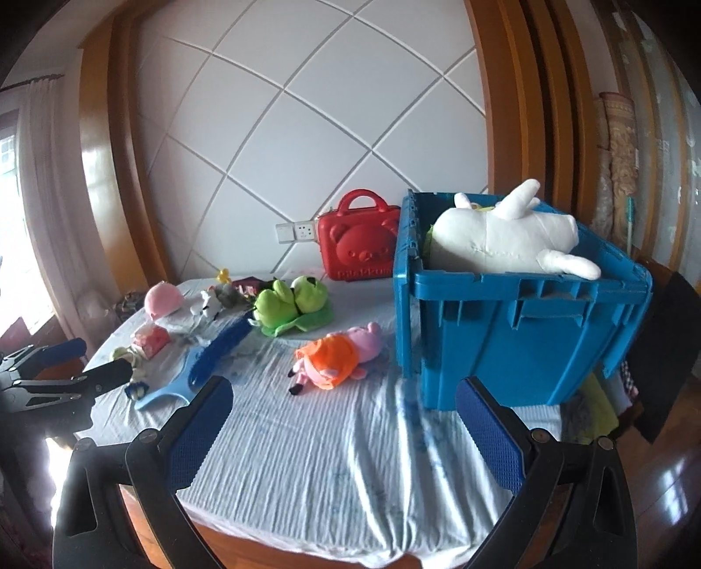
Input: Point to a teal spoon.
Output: I can't spot any teal spoon.
